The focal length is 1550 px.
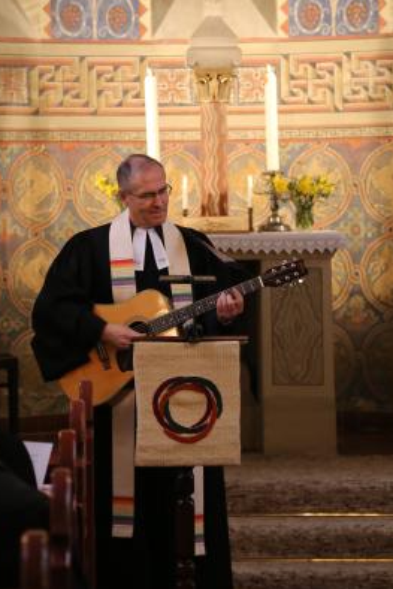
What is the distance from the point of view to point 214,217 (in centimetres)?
883

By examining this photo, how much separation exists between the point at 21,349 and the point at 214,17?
8.06 ft

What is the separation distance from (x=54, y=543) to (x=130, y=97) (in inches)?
293

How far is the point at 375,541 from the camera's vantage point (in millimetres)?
6823

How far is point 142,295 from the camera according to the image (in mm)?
5710

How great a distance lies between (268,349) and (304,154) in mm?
2234

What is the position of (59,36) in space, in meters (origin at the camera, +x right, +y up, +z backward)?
(-0.90, 1.68, -10.05)

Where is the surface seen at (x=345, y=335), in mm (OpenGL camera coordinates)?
(967, -265, -10089)

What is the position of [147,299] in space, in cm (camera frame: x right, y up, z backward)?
(-18, -2, -569)

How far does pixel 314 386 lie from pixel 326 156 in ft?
7.65

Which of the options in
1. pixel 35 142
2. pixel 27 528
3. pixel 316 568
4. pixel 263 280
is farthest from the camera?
pixel 35 142

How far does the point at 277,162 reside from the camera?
8.84 meters

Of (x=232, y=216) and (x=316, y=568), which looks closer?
(x=316, y=568)

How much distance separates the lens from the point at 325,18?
33.4 ft

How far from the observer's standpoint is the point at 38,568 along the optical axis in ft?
7.71

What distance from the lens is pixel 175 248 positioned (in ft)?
19.6

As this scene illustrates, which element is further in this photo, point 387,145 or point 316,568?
point 387,145

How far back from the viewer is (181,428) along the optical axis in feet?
16.9

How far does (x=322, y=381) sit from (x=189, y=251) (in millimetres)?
2394

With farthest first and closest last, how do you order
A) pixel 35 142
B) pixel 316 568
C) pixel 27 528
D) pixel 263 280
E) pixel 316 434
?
pixel 35 142 > pixel 316 434 > pixel 316 568 > pixel 263 280 > pixel 27 528

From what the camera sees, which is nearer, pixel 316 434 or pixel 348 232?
pixel 316 434

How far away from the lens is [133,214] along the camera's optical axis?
229 inches

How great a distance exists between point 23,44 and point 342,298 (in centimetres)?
264
